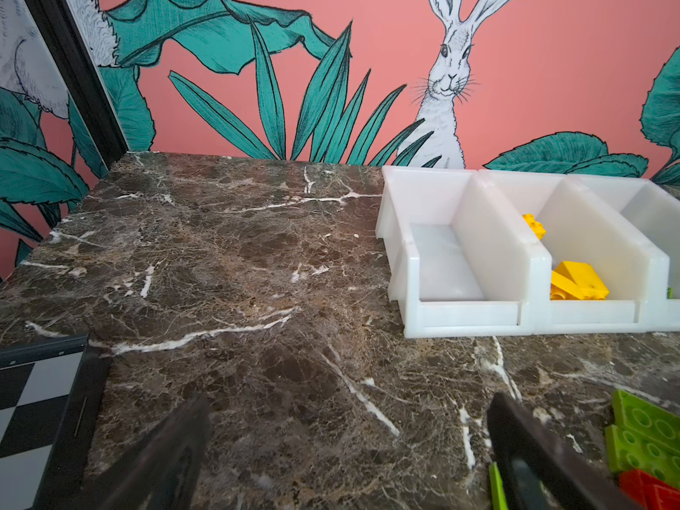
Along the gripper's pointing direction, the yellow lego at column 575, row 280 lies ahead of the fingertips by 19.1 centimetres.
To land the fingertips on the green brick at column 678, row 436, translate the gripper 26.5 centimetres to the right, 14.2 centimetres down and 7.6 centimetres forward.
Aligning the TCP with the yellow lego at column 575, row 280 requires a shift to the right.
